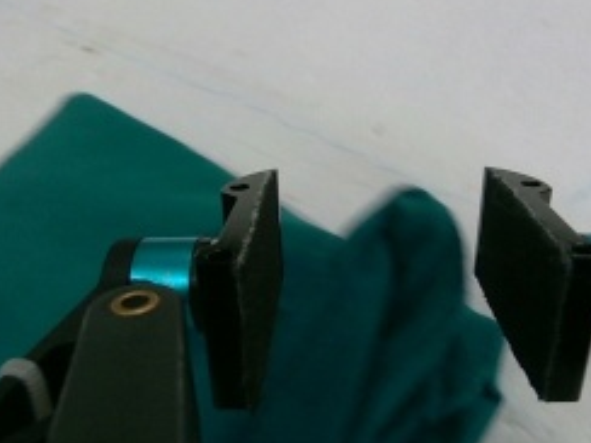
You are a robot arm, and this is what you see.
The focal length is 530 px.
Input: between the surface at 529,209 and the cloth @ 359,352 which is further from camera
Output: The cloth @ 359,352.
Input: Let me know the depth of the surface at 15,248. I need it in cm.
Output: About 20.1 cm.
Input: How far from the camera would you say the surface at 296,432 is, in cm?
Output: About 14.1 cm.
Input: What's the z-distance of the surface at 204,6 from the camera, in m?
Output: About 0.252 m.
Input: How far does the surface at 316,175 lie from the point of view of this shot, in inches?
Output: About 7.3 in.
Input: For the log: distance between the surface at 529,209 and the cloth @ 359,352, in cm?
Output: About 7.0 cm.
